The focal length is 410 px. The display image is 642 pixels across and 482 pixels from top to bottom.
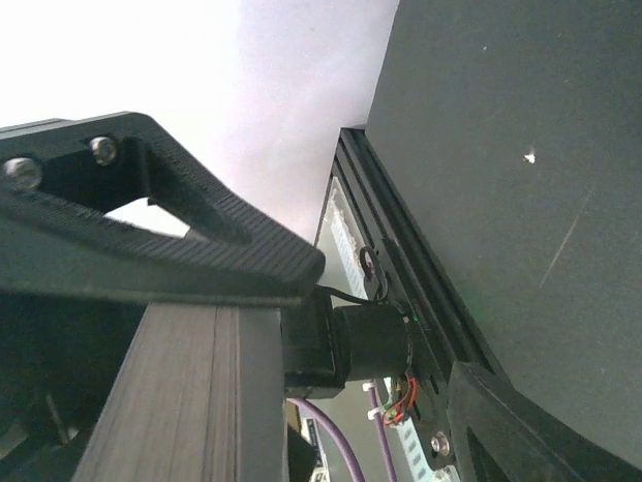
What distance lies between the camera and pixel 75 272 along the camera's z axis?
2.81 inches

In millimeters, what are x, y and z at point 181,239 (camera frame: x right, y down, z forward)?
(-26, 0, 76)

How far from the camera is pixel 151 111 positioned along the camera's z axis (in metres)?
0.495

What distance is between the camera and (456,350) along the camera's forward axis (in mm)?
285

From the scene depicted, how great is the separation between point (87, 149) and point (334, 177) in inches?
19.14

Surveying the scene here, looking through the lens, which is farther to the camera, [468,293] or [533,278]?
[468,293]

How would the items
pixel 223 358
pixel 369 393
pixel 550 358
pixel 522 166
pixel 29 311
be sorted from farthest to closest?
pixel 369 393 > pixel 522 166 > pixel 550 358 > pixel 29 311 > pixel 223 358

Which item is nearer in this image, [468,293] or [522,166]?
[522,166]

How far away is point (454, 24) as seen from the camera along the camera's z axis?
0.988 ft

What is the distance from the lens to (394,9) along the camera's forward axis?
0.467 metres

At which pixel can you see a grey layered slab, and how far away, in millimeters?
(188,397), 58 millimeters

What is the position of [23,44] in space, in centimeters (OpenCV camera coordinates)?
(-31.7, -20.9, 42.4)

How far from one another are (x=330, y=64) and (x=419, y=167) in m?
0.222

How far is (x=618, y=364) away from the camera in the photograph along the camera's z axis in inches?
6.98

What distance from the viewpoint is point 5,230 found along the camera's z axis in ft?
0.225

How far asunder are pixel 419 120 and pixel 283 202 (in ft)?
1.030

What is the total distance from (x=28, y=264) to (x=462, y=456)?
9.3 cm

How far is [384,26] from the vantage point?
1.563ft
